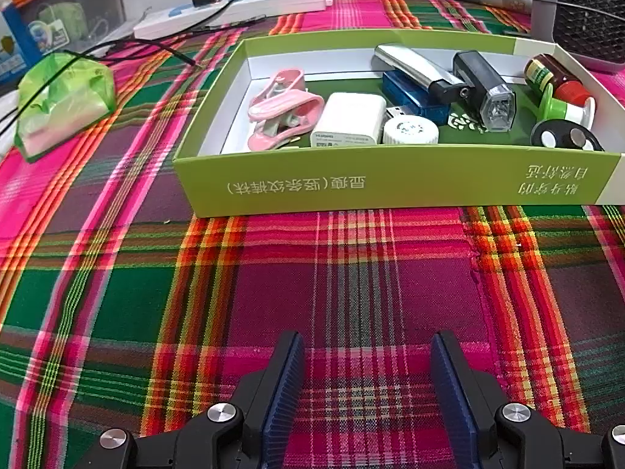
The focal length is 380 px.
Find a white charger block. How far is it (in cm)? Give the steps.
Pixel: (351, 118)
Edge pixels: (319, 119), (383, 119)
Apparent size = 383 − 319 = 64 px
Actual size ≈ 3.2 cm
Distance from the camera = focal length × actual size / apparent size = 380 × 3.2 / 64 = 19.0 cm
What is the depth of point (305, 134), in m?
0.202
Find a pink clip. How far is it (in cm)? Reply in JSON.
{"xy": [283, 110], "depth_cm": 17.8}
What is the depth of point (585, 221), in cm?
16.3
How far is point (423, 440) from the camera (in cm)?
10.5
